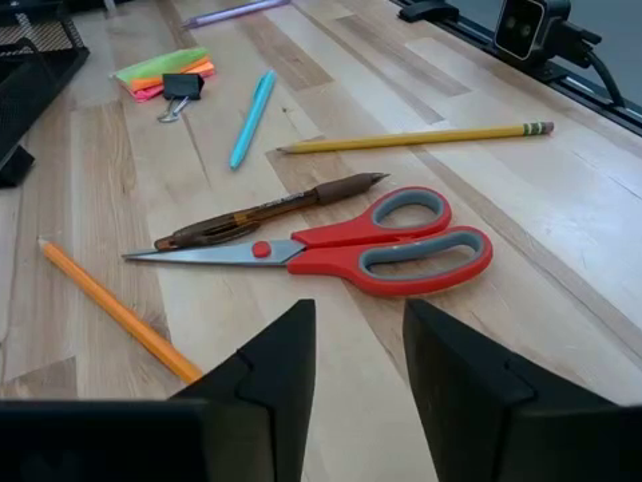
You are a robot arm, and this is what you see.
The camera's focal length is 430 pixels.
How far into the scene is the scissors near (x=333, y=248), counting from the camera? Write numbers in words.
Two hundred thirty-two millimetres

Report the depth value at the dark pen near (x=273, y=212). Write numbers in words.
Two hundred fifty-nine millimetres

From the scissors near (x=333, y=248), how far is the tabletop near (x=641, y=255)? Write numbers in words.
One hundred sixty-two millimetres

